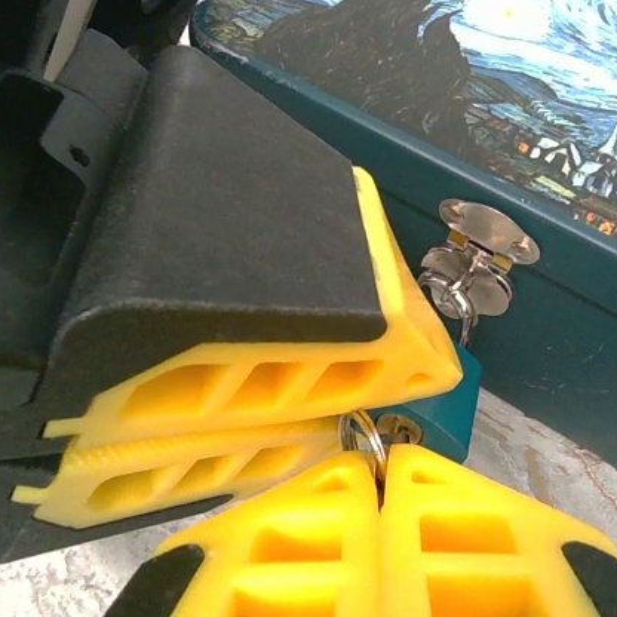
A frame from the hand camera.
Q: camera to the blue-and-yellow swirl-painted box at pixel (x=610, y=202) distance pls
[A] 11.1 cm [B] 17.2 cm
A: A
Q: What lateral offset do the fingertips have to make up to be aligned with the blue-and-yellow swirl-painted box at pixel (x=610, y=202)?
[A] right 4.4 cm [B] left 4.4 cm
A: A
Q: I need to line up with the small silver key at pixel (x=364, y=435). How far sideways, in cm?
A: Left 0.3 cm
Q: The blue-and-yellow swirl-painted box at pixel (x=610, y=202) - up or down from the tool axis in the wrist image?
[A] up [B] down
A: A
